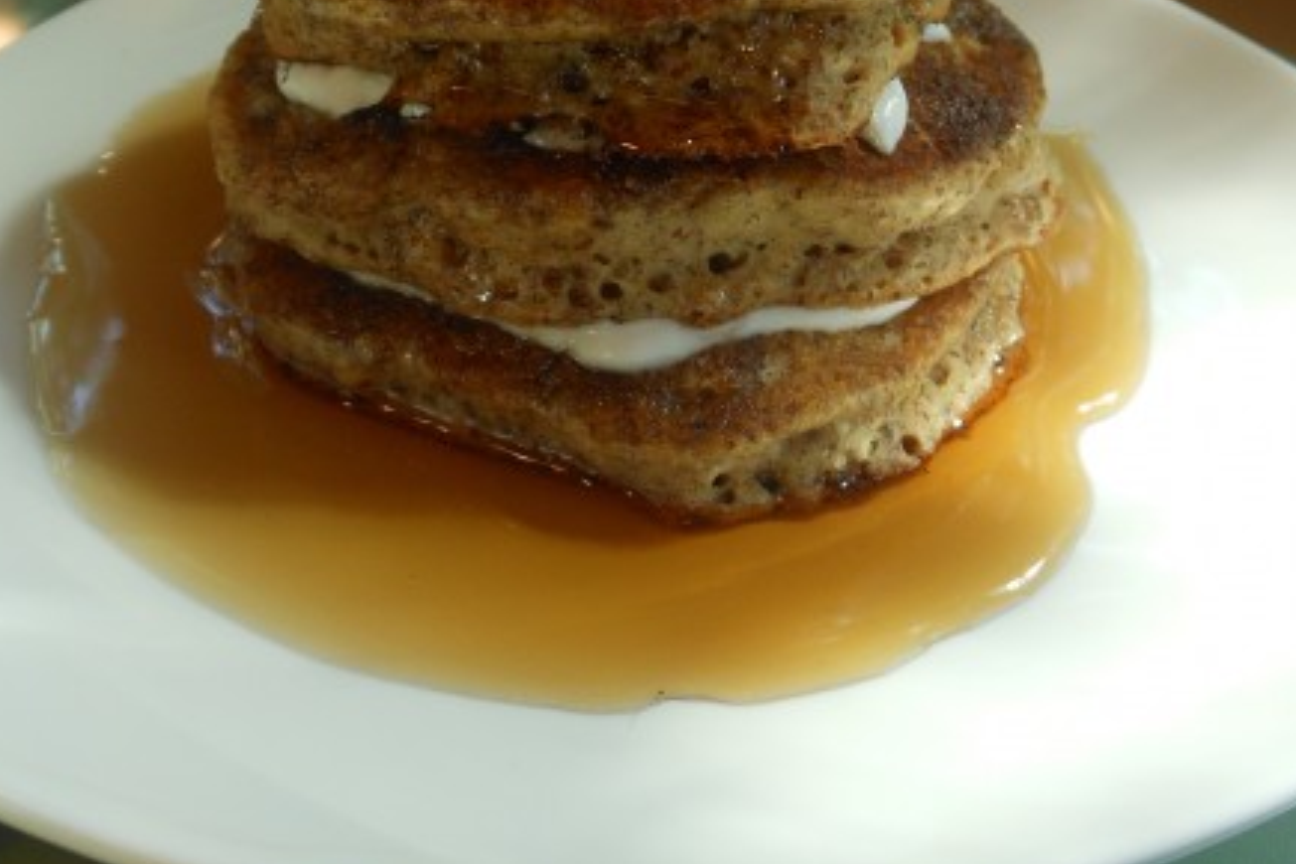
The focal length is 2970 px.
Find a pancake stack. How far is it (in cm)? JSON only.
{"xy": [636, 141], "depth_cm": 35.6}
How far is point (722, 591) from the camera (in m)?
0.352
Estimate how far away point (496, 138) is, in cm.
36.3
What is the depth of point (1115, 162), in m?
0.425
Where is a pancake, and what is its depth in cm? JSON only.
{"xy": [653, 210], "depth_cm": 35.6}
